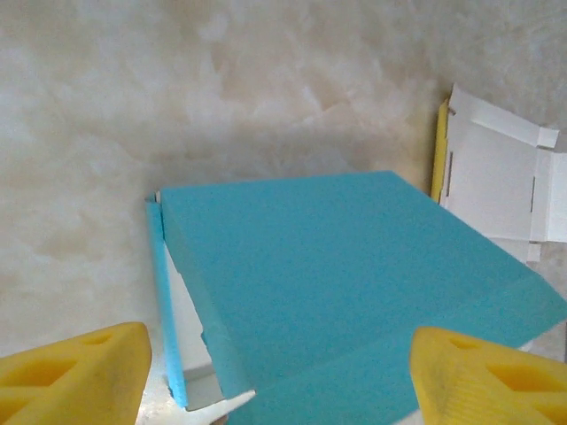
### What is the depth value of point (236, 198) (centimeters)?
21.2

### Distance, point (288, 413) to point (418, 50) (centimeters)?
35.9

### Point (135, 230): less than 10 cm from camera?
No.

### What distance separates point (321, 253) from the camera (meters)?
0.184

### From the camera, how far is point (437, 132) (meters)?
0.357

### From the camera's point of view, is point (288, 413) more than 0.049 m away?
Yes.

